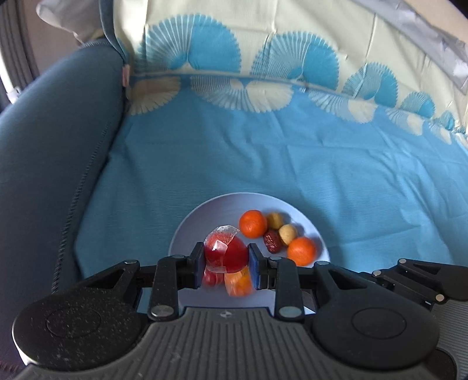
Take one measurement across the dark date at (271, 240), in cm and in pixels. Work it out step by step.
Real size: about 3.0 cm
Edges: (267, 231), (278, 252)
Apparent size = sqrt((278 - 267)^2 + (252 - 231)^2) = 24 px
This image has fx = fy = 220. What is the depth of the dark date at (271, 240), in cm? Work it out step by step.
Depth = focal length * real size / apparent size = 220 * 3.0 / 24 = 27.5 cm
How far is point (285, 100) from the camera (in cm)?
50.0
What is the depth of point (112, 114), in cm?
37.7
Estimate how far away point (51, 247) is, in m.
0.183
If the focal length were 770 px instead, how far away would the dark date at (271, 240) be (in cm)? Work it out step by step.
Depth = focal length * real size / apparent size = 770 * 3.0 / 24 = 96.2 cm
